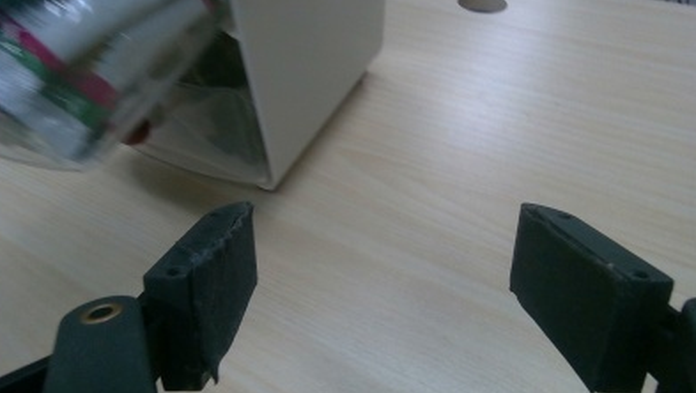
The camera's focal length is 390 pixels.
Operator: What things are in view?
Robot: A pale wood-grain surface, two dark gripper jaws, a whitish box-like unit with a clear compartment, and a blurry clear item with white, pink and green parts.
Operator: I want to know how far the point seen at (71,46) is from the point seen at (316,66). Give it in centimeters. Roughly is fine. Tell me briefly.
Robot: About 12 cm apart.
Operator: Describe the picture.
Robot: Two open dark gripper jaws are over a pale wood-grain surface, with a whitish box-like unit and a blurry clear item with white, pink and green parts at the upper left.
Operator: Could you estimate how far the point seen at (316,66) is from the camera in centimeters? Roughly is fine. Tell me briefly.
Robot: Roughly 20 cm from the viewpoint.
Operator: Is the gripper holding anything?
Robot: No, there is nothing between the gripper's jaws.
